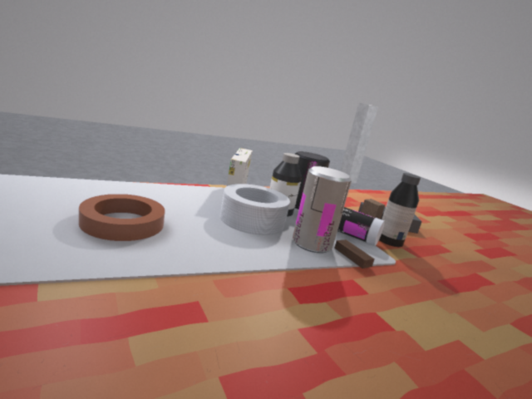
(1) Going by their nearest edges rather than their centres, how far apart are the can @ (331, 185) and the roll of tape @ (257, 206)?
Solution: Approx. 2.4 cm
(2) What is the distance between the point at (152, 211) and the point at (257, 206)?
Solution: Approx. 15.5 cm
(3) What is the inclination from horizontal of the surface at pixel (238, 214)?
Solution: Approx. 90 deg
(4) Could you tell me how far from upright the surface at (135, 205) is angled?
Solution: Approx. 0 deg
